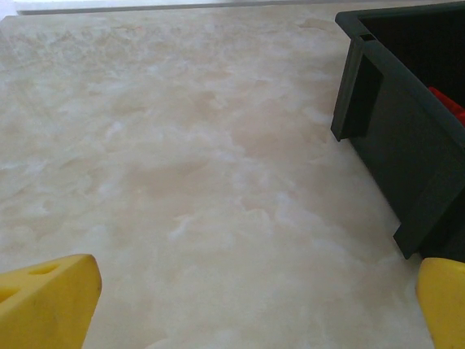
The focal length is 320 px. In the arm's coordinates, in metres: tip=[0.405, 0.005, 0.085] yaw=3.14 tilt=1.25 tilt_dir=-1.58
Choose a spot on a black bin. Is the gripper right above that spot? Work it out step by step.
Black bin: pixel (454, 198)
Going straight down, the gripper lands at: (252, 343)
Offset right in the picture ≈ 0.078 m
Offset up in the picture ≈ 0.036 m
Picture right, in the arm's axes = (cos(yaw), sin(yaw)) = (cos(3.14), sin(3.14)) = (-1.000, 0.002)
Picture up, in the arm's axes = (-sin(yaw), cos(yaw)) = (-0.002, -1.000)
Move = offset right × picture right + offset up × picture up = 0.078 × (-1.000, 0.002) + 0.036 × (-0.002, -1.000) = (-0.078, -0.036) m
New position = tip + move = (0.405, 0.005) + (-0.078, -0.036) = (0.327, -0.031) m
Length of the move = √((-0.078)² + (-0.036)²) = 0.086 m
Lined up (within 0.02 m)? 0.086 ≥ 0.02, so no
